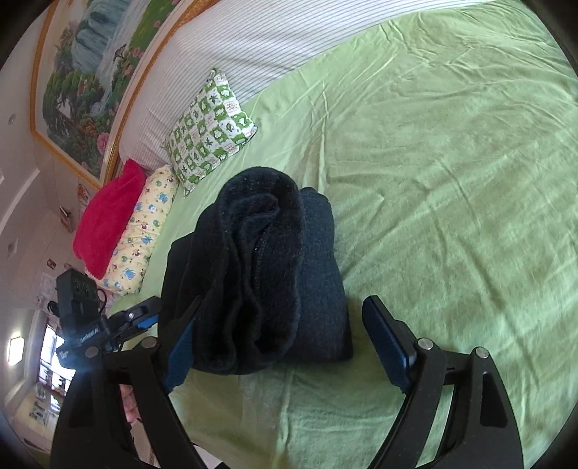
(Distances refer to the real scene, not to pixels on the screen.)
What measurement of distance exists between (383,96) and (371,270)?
0.752 feet

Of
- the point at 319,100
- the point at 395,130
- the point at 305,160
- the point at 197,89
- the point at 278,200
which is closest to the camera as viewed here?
the point at 278,200

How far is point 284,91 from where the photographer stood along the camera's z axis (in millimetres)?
436

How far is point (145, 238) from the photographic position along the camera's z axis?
640mm

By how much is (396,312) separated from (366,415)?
5.7 cm

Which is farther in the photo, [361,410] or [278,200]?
[278,200]

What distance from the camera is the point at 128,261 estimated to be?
0.583 meters

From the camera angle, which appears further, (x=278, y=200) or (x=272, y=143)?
(x=272, y=143)

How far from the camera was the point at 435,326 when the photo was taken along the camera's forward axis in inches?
3.23

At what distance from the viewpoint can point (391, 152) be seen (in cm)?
16.9

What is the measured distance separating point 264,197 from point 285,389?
0.419ft

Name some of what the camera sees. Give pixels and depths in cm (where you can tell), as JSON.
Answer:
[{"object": "gold-framed painting", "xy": [90, 83]}, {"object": "pants", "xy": [267, 267], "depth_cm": 11.6}, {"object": "red pillow", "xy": [108, 216], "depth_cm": 58.5}]

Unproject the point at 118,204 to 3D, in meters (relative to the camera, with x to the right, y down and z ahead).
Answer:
(-0.594, -0.119, 0.614)

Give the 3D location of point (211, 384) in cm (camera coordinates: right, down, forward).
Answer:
(-8.2, 16.0, 19.3)

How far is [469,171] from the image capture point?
10.5 centimetres

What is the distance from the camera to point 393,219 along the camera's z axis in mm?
136

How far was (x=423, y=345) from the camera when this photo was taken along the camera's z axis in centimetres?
6.6

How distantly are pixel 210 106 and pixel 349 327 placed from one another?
22.87 inches
